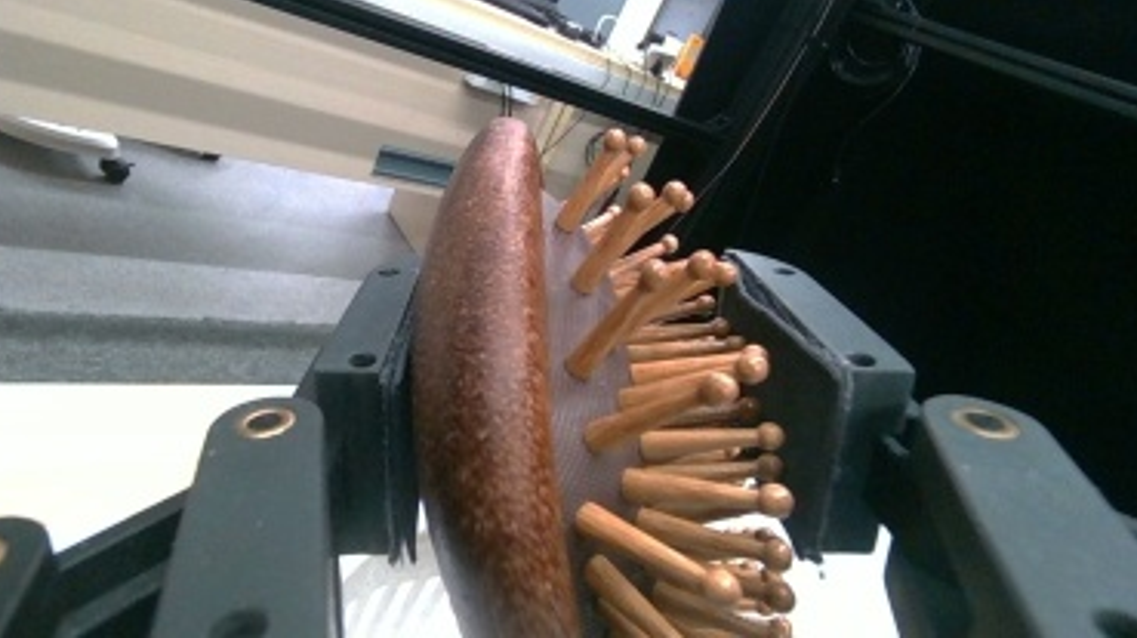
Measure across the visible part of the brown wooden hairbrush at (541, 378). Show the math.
Physical span ≈ 4.5 cm
Opposite edges: (413, 380), (765, 376)
Span in pixels = sqrt((765 - 413)^2 + (380 - 376)^2) = 352 px
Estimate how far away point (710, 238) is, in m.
1.402
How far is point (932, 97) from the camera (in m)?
1.218
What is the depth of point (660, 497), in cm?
8.4
